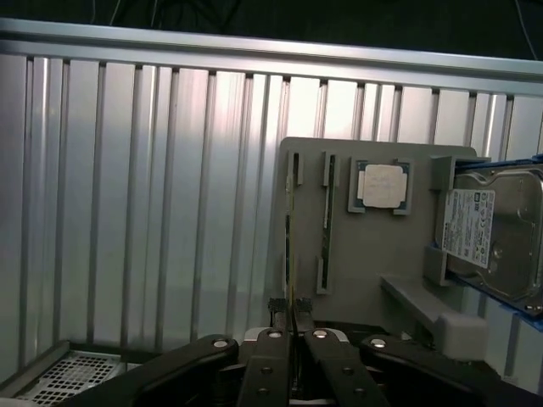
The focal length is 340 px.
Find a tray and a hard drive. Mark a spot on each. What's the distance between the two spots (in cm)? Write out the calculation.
Tray: pixel (372, 254), depth: about 35.7 cm
Hard drive: pixel (487, 230), depth: about 26.4 cm
Difference in the image plane: about 7.1 cm
Depth difference = 35.7 - 26.4 = 9.3 cm
Straight-line distance = sqrt(difference in the image plane^2 + depth difference^2) = sqrt(7.1^2 + 9.3^2) = 11.7 cm
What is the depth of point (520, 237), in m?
0.229
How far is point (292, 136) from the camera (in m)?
0.359
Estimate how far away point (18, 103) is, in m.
0.364
